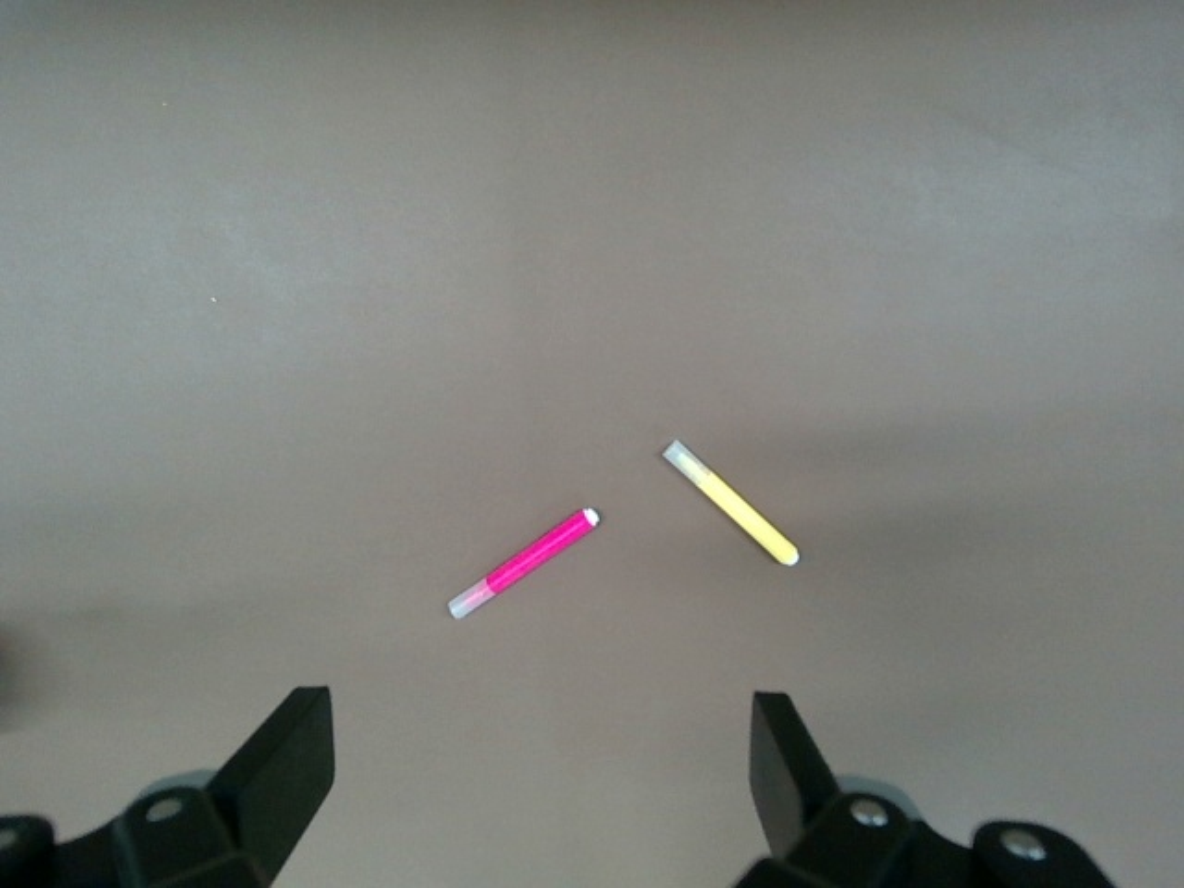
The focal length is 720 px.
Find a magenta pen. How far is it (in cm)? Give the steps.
Pixel: (585, 518)
Edges: (451, 614), (597, 512)
Size in the image = sqrt((597 - 451)^2 + (614 - 512)^2) = 178 px
Real size ≈ 13.7 cm
Distance = focal length * real size / size in the image = 720 * 13.7 / 178 = 55.4 cm
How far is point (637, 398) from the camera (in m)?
0.529
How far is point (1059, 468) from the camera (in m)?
0.551
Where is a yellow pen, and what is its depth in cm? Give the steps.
Pixel: (679, 457)
Edges: (668, 446), (796, 562)
Size in the image = sqrt((796 - 668)^2 + (562 - 446)^2) = 173 px
Real size ≈ 13.3 cm
Distance = focal length * real size / size in the image = 720 * 13.3 / 173 = 55.4 cm
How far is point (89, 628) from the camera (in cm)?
54.3
